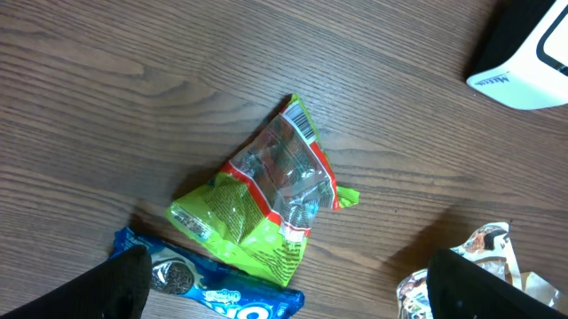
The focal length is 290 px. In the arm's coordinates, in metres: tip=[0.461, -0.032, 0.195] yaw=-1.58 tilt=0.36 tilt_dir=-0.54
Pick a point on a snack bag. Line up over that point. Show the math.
Snack bag: at (247, 213)
Spot straight below the gripper: (248, 168)
Gap right in the picture ≈ -0.003 m
Gap up in the picture ≈ -0.040 m
Picture right, in the arm's axes = (cos(yaw), sin(yaw)) = (cos(-1.58), sin(-1.58)) = (-0.009, -1.000)
Picture up, in the arm's axes = (-sin(yaw), cos(yaw)) = (1.000, -0.009)
Move = gap right × picture right + gap up × picture up = -0.003 × (-0.009, -1.000) + (-0.040) × (1.000, -0.009) = (-0.040, 0.003) m
Target = tip + move = (0.461, -0.032) + (-0.040, 0.003) = (0.421, -0.029) m
Length of the move = √((-0.040)² + 0.003²) = 0.040 m
Lined up already (within 0.02 m)? 0.040 ≥ 0.02, so no
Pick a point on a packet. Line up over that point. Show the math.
Packet: at (241, 296)
Spot straight below the gripper: (248, 168)
Gap right in the picture ≈ -0.009 m
Gap up in the picture ≈ -0.120 m
Picture right, in the arm's axes = (cos(yaw), sin(yaw)) = (cos(-1.58), sin(-1.58)) = (-0.009, -1.000)
Picture up, in the arm's axes = (-sin(yaw), cos(yaw)) = (1.000, -0.009)
Move = gap right × picture right + gap up × picture up = -0.009 × (-0.009, -1.000) + (-0.120) × (1.000, -0.009) = (-0.120, 0.010) m
Target = tip + move = (0.461, -0.032) + (-0.120, 0.010) = (0.341, -0.022) m
Length of the move = √((-0.120)² + 0.010²) = 0.120 m
Lined up already (within 0.02 m)? 0.120 ≥ 0.02, so no
